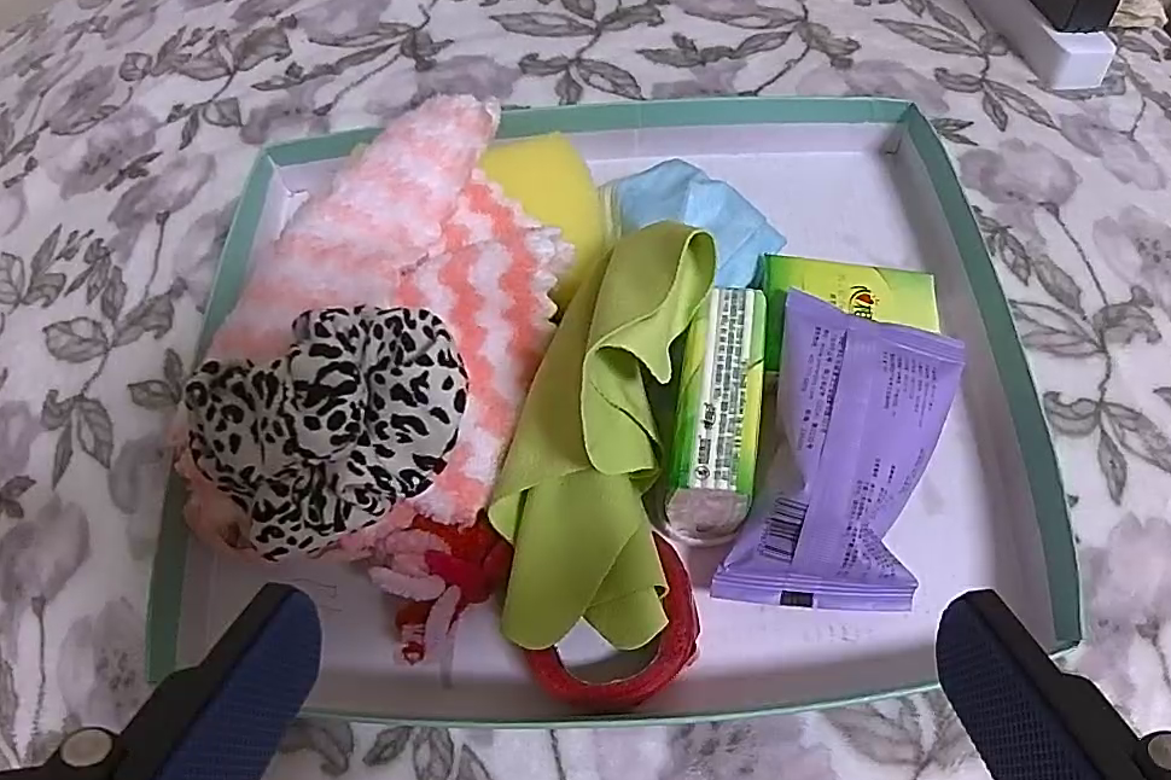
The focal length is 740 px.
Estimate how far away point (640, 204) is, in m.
0.26
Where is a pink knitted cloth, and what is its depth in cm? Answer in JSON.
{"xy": [411, 227], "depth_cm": 22.9}
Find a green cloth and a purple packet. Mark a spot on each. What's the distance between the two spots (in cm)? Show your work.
Green cloth: at (584, 457), depth ≈ 20.3 cm
Purple packet: at (866, 390), depth ≈ 21.5 cm
Difference across the image ≈ 8.5 cm
Depth difference = 21.5 - 20.3 = 1.2 cm
Distance = √(difference across the image² + depth difference²) = √(8.5² + 1.2²) = 8.6 cm
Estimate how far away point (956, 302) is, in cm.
26.5
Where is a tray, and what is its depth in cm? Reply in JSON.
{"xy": [852, 178], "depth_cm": 30.5}
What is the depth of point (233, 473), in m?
0.17
